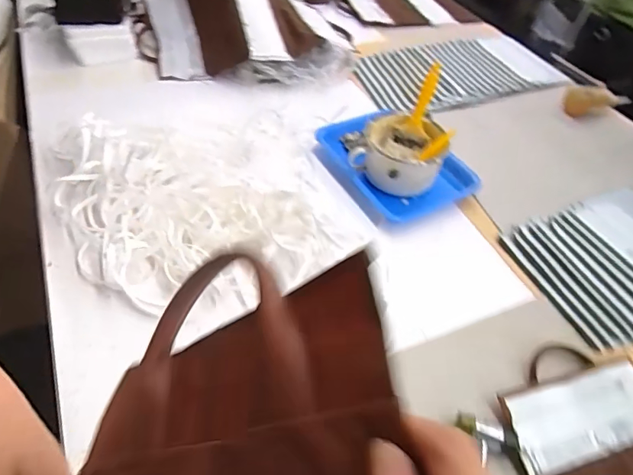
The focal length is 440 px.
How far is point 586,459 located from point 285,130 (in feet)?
2.36

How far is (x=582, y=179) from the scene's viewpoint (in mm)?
845

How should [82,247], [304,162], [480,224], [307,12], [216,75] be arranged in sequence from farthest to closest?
[307,12] > [216,75] > [304,162] > [480,224] > [82,247]

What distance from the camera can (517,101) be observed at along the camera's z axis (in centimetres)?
103.9

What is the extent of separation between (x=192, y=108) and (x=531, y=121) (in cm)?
76.3

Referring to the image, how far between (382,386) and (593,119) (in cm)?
107.9

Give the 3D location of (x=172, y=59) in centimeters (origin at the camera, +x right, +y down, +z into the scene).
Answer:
(-36.1, -44.6, 111.2)

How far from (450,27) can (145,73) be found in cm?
87.2

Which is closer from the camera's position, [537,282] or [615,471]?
[615,471]

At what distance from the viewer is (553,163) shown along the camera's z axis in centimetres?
88.3

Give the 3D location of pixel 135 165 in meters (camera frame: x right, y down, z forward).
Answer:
(-0.295, -0.119, 0.731)

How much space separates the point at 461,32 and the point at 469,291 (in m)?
0.93

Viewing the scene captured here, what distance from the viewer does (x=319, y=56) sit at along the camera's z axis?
1.07 metres

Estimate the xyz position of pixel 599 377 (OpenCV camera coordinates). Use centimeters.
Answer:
(38.1, 18.8, 58.4)

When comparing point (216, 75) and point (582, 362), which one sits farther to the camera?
point (216, 75)

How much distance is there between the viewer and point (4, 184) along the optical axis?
1.03 meters

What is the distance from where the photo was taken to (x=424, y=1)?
153.8 cm

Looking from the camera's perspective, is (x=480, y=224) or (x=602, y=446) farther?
(x=480, y=224)

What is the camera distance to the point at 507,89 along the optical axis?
1102 mm

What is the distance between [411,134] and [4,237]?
978 mm

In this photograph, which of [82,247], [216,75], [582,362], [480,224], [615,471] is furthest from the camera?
[216,75]

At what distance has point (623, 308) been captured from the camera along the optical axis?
0.68m

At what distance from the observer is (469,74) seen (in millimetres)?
1144
